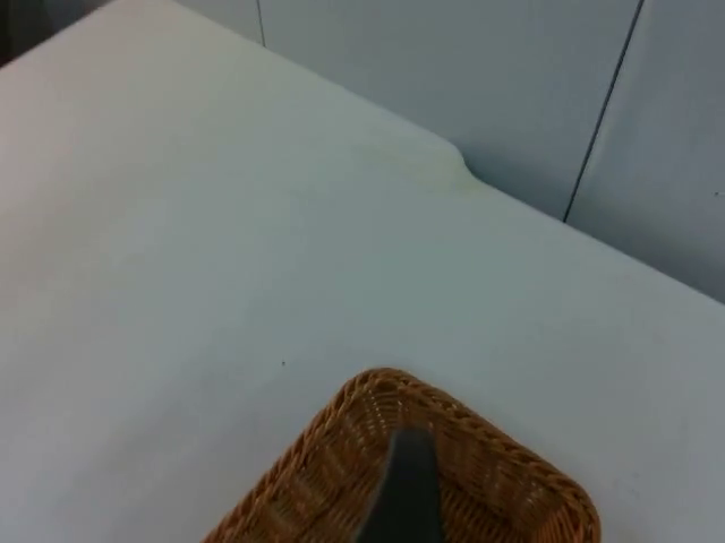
So how far away from us is the basket seen at column 341, row 414 in this picture?
48.6 cm
Estimate depth: the surface at column 270, row 114.
75.7 cm
Length of the straight line joining the surface at column 250, row 199 and the surface at column 158, row 196?
9.2 cm
How far is the surface at column 305, row 511 from me, looking through this camera?
48.1 cm
In the actual world, the surface at column 270, row 114 is how far from the basket seen at column 341, row 414?
40.0 cm
